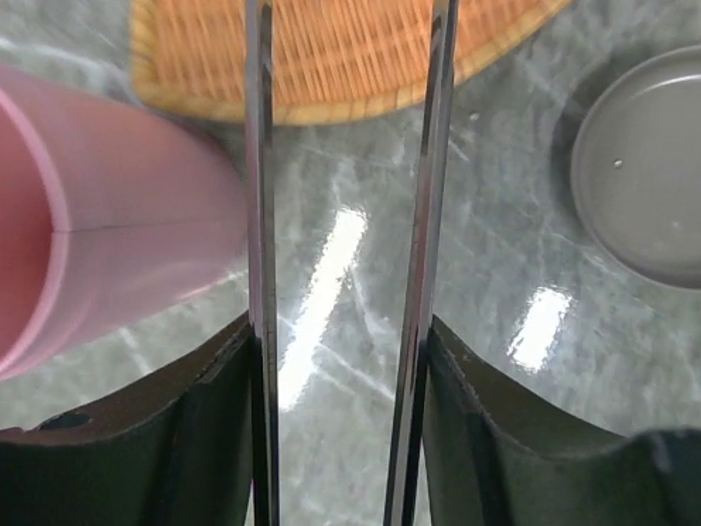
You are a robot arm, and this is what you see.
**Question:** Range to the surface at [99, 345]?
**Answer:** 32.1 cm from the camera.

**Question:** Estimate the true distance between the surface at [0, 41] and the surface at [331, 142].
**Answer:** Best guess: 19.4 cm.

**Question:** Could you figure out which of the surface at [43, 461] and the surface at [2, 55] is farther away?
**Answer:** The surface at [2, 55] sits farther back.

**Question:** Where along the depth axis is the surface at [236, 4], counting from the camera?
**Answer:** Maybe 27.5 cm.

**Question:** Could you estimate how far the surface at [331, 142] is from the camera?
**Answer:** I'd say 29.2 cm.

